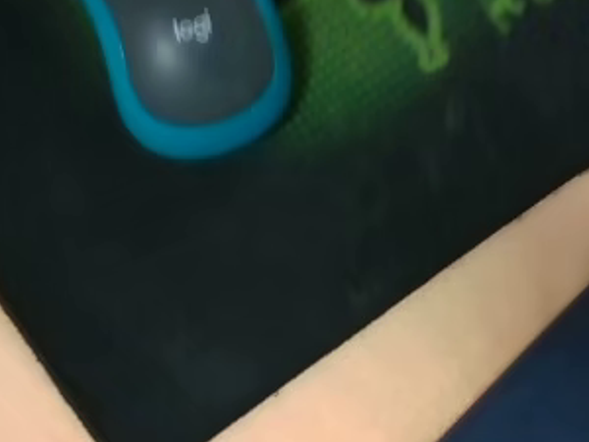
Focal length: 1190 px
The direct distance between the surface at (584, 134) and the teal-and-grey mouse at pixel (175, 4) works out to 13.9 cm.
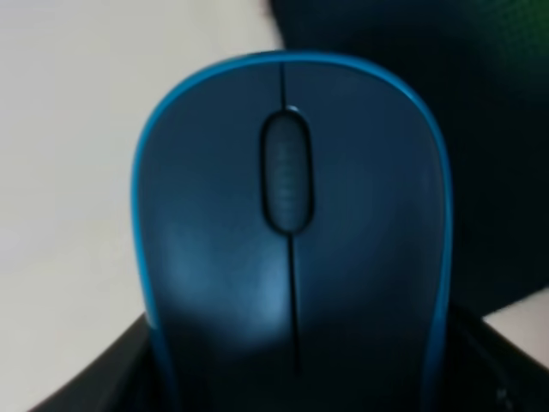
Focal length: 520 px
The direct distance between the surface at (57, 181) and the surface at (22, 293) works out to 5.0 cm.
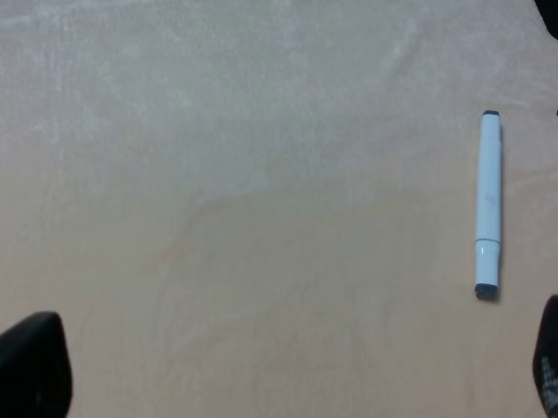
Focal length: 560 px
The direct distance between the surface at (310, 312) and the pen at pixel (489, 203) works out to 14.9 cm.
